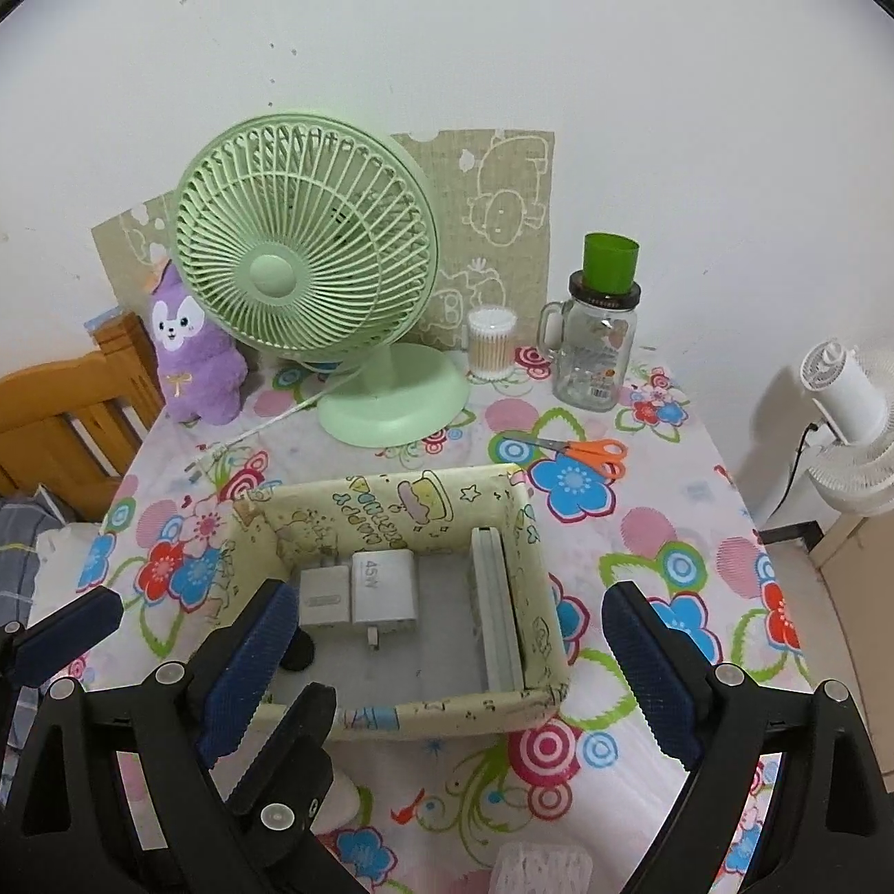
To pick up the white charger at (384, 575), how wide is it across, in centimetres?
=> 4.6cm.
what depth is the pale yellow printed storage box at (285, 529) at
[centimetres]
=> 29.4cm.
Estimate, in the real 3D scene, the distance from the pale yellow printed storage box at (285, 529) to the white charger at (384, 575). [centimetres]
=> 8.1cm.
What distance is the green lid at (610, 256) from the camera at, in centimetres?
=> 32.0cm.
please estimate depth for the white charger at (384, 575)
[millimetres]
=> 291mm.
